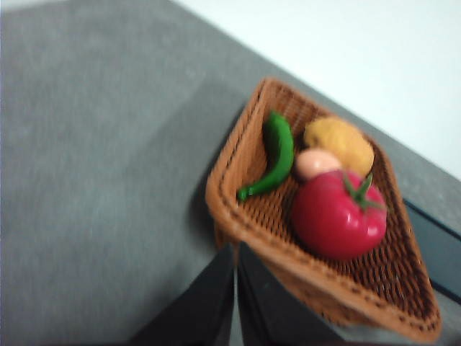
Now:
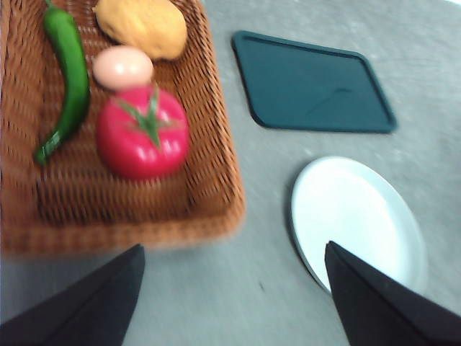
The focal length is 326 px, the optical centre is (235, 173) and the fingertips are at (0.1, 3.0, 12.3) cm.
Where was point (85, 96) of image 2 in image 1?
[287, 173]
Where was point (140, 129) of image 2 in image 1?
[350, 198]
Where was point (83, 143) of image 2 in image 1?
[270, 204]
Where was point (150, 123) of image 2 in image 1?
[361, 197]
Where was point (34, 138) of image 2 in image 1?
[241, 181]
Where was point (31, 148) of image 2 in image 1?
[238, 186]
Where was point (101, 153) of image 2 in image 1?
[288, 216]
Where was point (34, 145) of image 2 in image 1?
[240, 185]
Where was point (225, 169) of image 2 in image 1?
[415, 277]
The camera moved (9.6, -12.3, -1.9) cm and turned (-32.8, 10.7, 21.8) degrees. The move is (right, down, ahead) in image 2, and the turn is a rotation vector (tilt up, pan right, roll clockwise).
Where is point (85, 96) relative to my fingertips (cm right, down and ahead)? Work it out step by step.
Same point in image 1: (287, 173)
Lens distortion: small
With the camera's turn undone = (287, 173) rotated by (32.8, -10.7, -21.8) degrees = (184, -43)
Shift in y = -43 - 96 = -139 px
Pixels from centre = -43 - 173 = -216 px
Depth = (focal length * move down - pixels from centre * move ahead) / shift = (326 * (-12.3) - (-216) * (-1.9)) / (-139) = (-4009.8 - 410.4) / (-139) = -4420.2 / (-139) = 31.8 cm
Right of the camera = (x - centre x) * depth / focal length = (85 - 235) * 31.8 / 326 = -14.6 cm
Down from the camera = (y - centre y) * depth / focal length = (96 - 173) * 31.8 / 326 = -7.5 cm
Offset = (right, down, depth) - fingertips = (-14.6, -7.5, 31.8) - (0.1, 3.0, 12.3) = (-14.7, -10.5, 19.5) cm
Between the fingers? no
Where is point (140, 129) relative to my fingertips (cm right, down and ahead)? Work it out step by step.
Same point in image 1: (350, 198)
Lens distortion: small
With the camera's turn undone = (350, 198) rotated by (32.8, -10.7, -21.8) degrees = (260, -36)
Shift in y = -36 - 129 = -165 px
Pixels from centre = -36 - 173 = -209 px
Depth = (focal length * move down - pixels from centre * move ahead) / shift = (326 * (-12.3) - (-209) * (-1.9)) / (-165) = (-4009.8 - 397.1) / (-165) = -4406.9 / (-165) = 26.7 cm
Right of the camera = (x - centre x) * depth / focal length = (140 - 235) * 26.7 / 326 = -7.8 cm
Down from the camera = (y - centre y) * depth / focal length = (129 - 173) * 26.7 / 326 = -3.6 cm
Offset = (right, down, depth) - fingertips = (-7.8, -3.6, 26.7) - (0.1, 3.0, 12.3) = (-7.9, -6.6, 14.4) cm
Between the fingers? no
